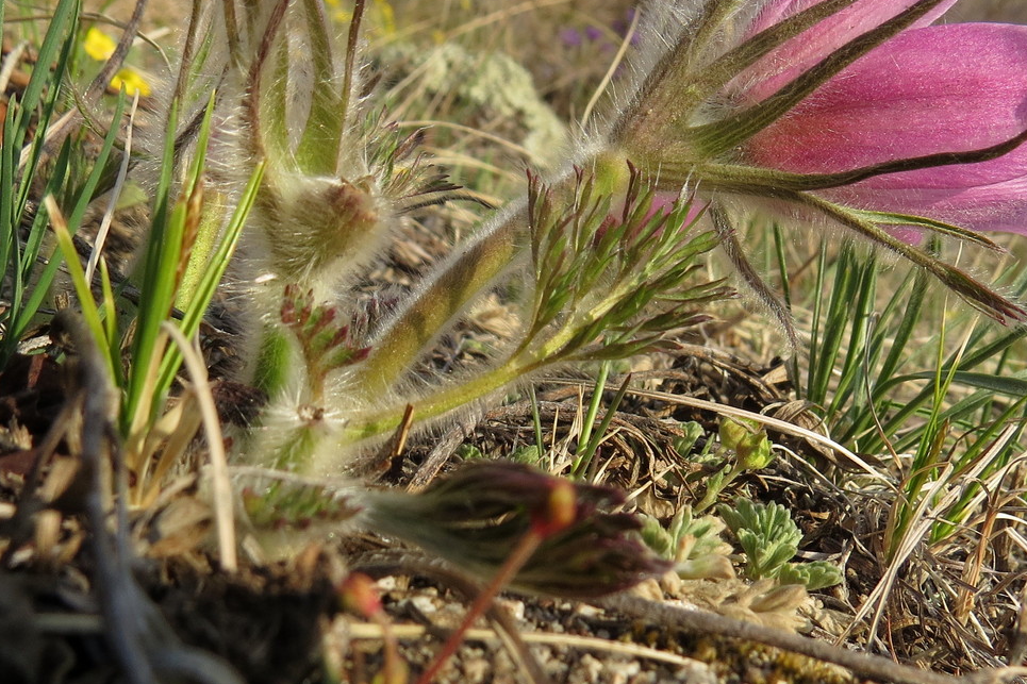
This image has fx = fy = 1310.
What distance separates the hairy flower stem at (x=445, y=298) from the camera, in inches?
Looks like 5.6 in.
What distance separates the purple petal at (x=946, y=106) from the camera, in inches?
Looks like 5.6 in.
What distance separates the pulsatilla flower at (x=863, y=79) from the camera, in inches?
Looks like 5.6 in.
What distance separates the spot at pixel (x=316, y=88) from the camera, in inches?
Looks like 5.4 in.
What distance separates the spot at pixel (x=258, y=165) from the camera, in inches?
Looks like 5.3 in.
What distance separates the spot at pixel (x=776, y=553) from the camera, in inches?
Looks like 6.0 in.
